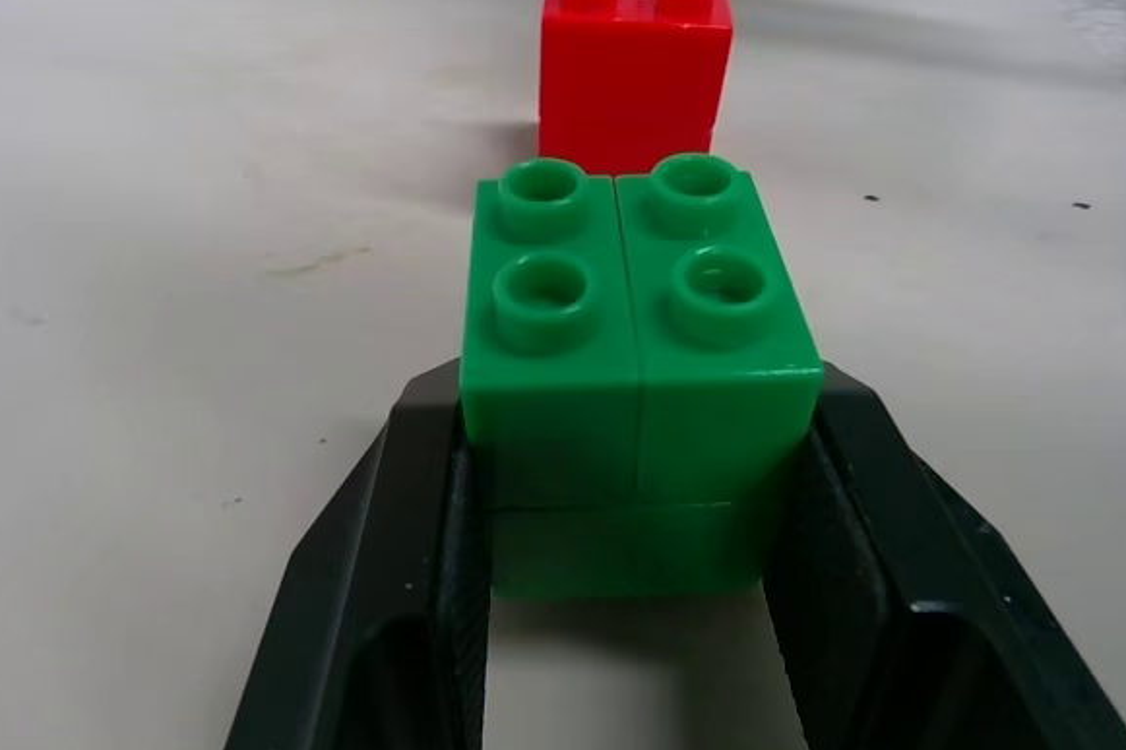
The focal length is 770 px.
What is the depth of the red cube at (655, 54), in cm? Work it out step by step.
Physical size ≈ 3.1 cm
Edges: (539, 46), (727, 59)
Size in the image = √((727 - 539)² + (59 - 46)²) = 188 px
Distance = focal length × physical size / size in the image = 770 × 3.1 / 188 = 12.7 cm
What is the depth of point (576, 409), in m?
0.07
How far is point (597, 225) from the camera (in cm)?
8.4
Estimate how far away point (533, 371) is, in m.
0.07
